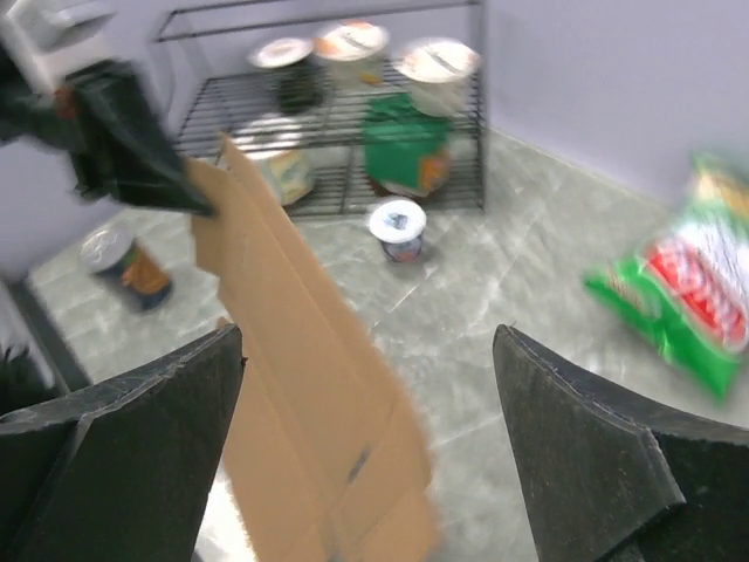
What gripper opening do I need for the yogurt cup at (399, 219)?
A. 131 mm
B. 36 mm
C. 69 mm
C. 69 mm
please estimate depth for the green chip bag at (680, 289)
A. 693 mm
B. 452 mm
B. 452 mm
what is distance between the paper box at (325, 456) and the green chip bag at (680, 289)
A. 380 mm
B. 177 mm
A. 380 mm
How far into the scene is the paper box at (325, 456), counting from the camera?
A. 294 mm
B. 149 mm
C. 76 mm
A. 294 mm
